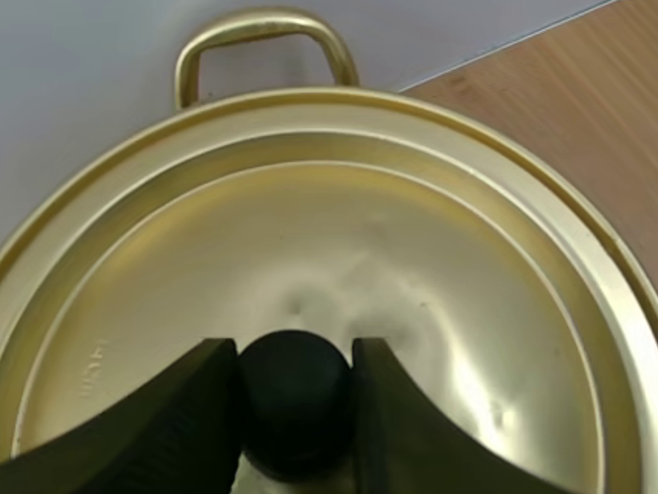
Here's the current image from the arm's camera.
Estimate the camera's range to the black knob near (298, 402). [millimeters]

About 117 millimeters.

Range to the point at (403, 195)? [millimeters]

About 158 millimeters.

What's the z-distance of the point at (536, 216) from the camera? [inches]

About 6.1 inches.

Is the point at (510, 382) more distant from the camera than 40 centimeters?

No.

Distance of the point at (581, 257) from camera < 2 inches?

No.

